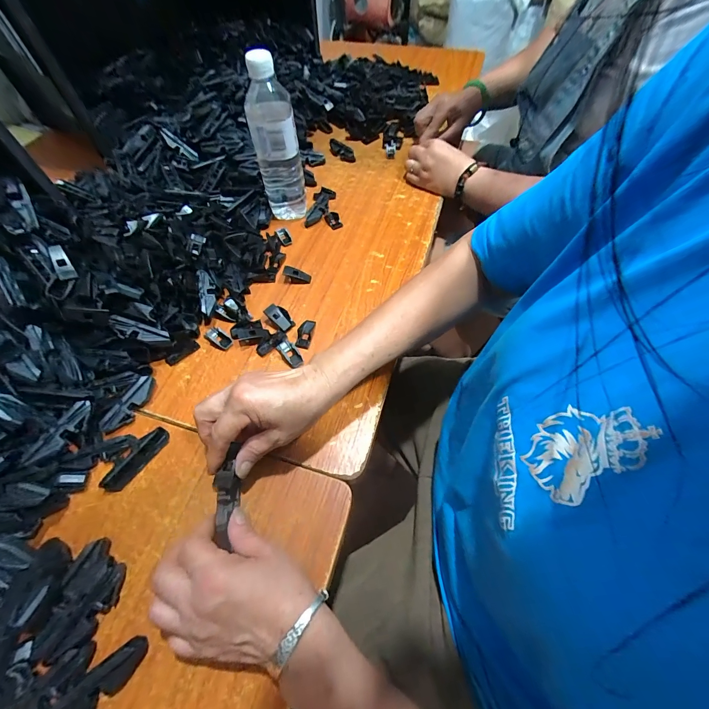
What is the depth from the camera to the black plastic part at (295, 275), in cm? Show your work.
Opposite edges: (282, 271), (310, 282)
True size across the view ≈ 4.4 cm
Apparent size = sqrt((310 - 282)^2 + (282 - 271)^2) = 30 px
Focal length ≈ 330 px
Depth = focal length * true size / apparent size = 330 * 4.4 / 30 = 48.4 cm
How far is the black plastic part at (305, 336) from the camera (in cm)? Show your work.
Opposite edges: (308, 320), (301, 348)
True size across the view ≈ 3.9 cm
Apparent size = sqrt((308 - 301)^2 + (348 - 320)^2) = 29 px
Depth = focal length * true size / apparent size = 330 * 3.9 / 29 = 44.4 cm
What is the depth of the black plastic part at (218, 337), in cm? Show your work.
Opposite edges: (208, 329), (228, 348)
True size across the view ≈ 3.7 cm
Apparent size = sqrt((228 - 208)^2 + (348 - 329)^2) = 28 px
Depth = focal length * true size / apparent size = 330 * 3.7 / 28 = 43.6 cm
